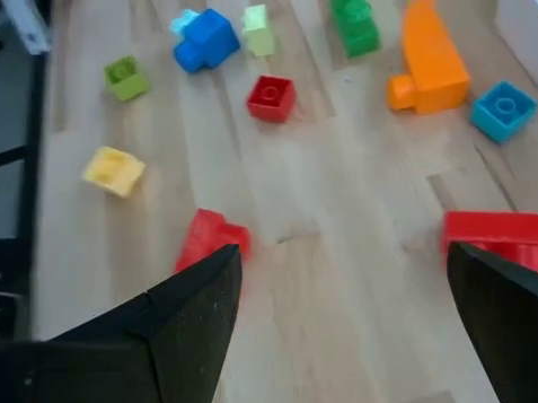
(1) If we want the green block at (125, 79) and the blue block at (504, 108) less likely to touch, which way should the blue block at (504, 108) be nudged sideways in the picture, right or left?
Solution: right
(2) From the camera's view, if the gripper moved a little leftward, would the space between it and the green block at (125, 79) get larger or smaller?
Solution: smaller
(3) Would a small leftward shift of the gripper, as seen by the wrist camera, take it away from or toward the blue block at (504, 108)?
Solution: away from
